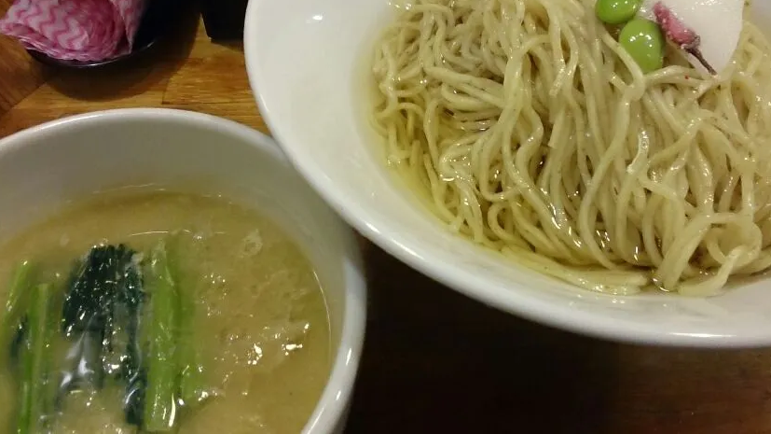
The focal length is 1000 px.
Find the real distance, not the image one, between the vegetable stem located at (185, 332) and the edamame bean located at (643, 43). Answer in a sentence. The direct distance between the vegetable stem located at (185, 332) and the edamame bean located at (643, 43) works out to 14.7 centimeters.
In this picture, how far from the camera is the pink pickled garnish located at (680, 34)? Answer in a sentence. From the lens, the pink pickled garnish located at (680, 34) is about 27.3 centimeters away.
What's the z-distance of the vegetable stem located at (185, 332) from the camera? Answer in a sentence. In this image, the depth of the vegetable stem located at (185, 332) is roughly 26.9 centimeters.
